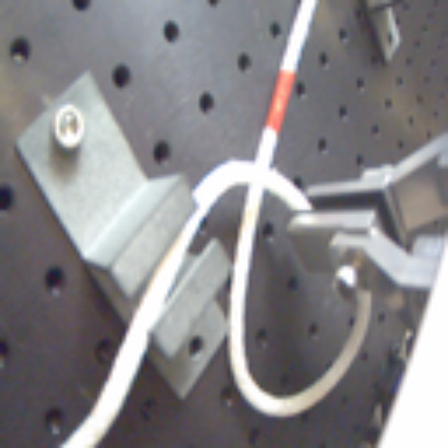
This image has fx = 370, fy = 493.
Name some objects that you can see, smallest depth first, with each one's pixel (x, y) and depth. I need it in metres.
- silver screw: [68, 127], 0.103 m
- metal bracket: [117, 218], 0.113 m

